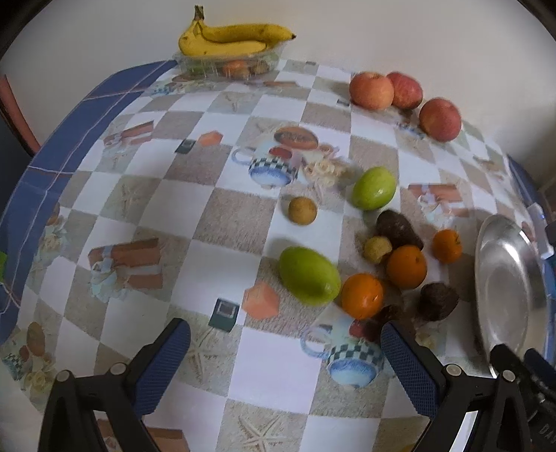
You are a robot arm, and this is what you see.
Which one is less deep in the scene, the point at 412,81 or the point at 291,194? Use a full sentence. In the depth comparison of the point at 412,81 and the point at 291,194, the closer one is the point at 291,194.
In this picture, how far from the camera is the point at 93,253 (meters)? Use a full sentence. Judging by eye, the point at 93,253 is 0.186m from the camera.
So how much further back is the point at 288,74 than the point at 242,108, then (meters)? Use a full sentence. The extra depth of the point at 288,74 over the point at 242,108 is 0.073m.
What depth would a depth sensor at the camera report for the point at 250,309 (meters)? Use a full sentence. The picture puts the point at 250,309 at a depth of 0.173m.
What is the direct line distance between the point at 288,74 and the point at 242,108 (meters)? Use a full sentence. Measured point to point, the point at 288,74 and the point at 242,108 are 0.155m apart.
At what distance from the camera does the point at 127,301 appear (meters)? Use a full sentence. In camera coordinates, the point at 127,301 has a depth of 0.167m.
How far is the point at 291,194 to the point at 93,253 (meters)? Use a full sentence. Between the point at 291,194 and the point at 93,253, the distance is 0.221m.
